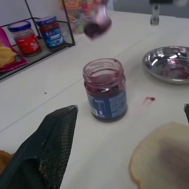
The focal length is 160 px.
Question: how long is the jar at 105,95
Round it.
Answer: ~4 inches.

Question: Before I do anything, I need to know how wide the jar at 105,95 is. Round it.
Answer: ~2 inches.

Question: What's the camera's distance to the jar at 105,95? Round it.
Answer: ~8 inches.

